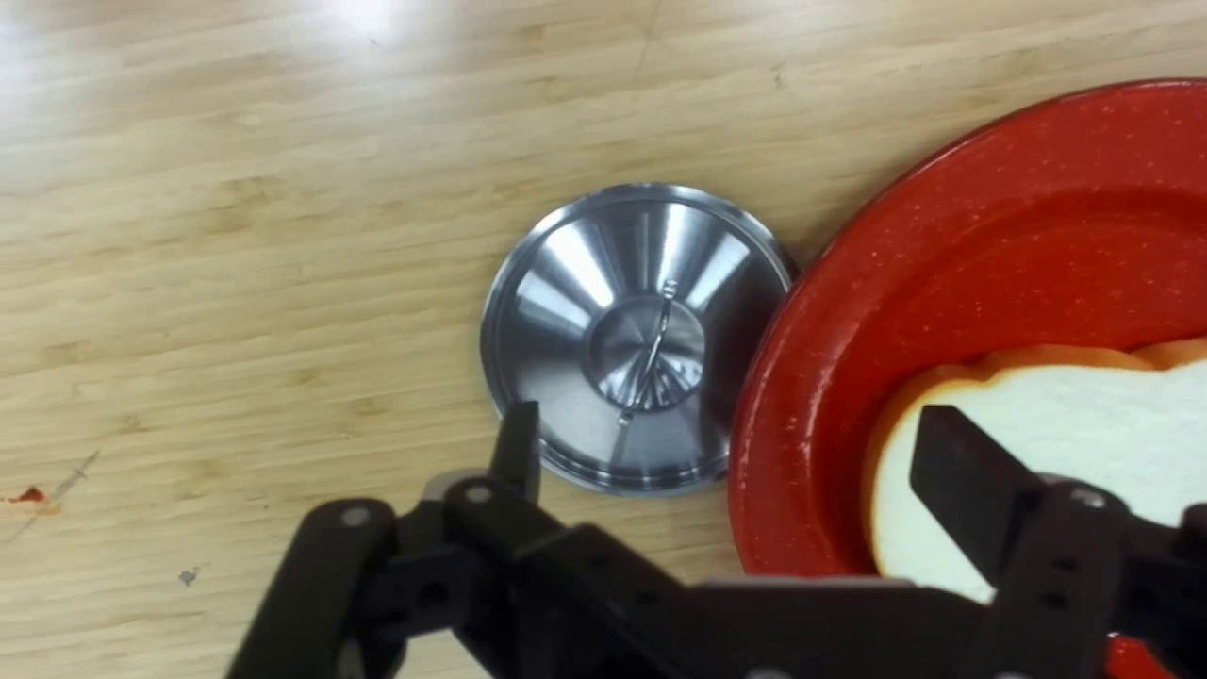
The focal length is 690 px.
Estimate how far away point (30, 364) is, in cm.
25.7
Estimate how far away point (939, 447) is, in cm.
14.9
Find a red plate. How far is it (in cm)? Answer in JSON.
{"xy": [990, 255], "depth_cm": 24.9}
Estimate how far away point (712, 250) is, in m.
0.244
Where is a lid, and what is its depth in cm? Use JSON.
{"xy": [639, 339], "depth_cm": 25.5}
